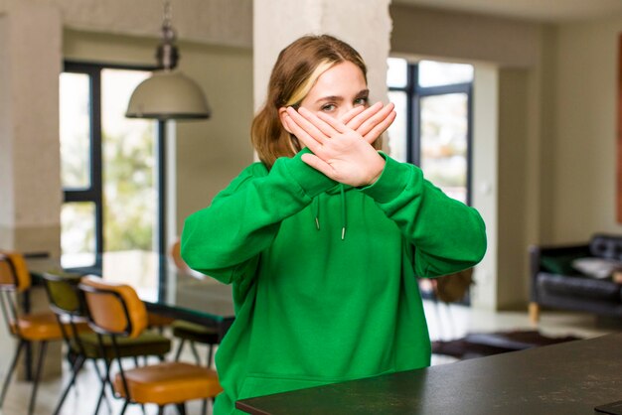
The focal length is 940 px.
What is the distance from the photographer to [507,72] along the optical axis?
8.68m

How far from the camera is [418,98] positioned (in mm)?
9422

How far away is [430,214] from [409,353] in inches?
12.2

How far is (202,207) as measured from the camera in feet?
25.3

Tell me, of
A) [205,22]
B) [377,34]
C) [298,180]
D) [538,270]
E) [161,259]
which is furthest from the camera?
[538,270]

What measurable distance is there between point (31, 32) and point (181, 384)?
313cm

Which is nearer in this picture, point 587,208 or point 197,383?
point 197,383

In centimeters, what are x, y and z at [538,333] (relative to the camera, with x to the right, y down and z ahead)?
(142, 79, 588)

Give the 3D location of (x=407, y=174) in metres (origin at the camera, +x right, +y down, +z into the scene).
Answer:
(0.16, -0.06, 1.57)

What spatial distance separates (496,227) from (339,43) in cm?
710

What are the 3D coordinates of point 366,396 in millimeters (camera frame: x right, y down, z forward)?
(84, 287, 1421)

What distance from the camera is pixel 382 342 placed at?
1689 millimetres

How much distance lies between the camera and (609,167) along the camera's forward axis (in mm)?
8492

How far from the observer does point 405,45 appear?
7770 mm

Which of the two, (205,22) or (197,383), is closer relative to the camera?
(197,383)

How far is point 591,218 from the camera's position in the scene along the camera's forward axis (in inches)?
342

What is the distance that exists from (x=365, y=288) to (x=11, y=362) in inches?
174

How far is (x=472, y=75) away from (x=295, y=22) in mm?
6617

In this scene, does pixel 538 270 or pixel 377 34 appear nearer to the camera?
pixel 377 34

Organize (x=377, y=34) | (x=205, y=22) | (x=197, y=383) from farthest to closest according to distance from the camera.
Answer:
1. (x=205, y=22)
2. (x=197, y=383)
3. (x=377, y=34)

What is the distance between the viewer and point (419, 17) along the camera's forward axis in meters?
7.87

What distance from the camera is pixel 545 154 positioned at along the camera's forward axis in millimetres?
8992

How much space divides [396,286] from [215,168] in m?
6.15
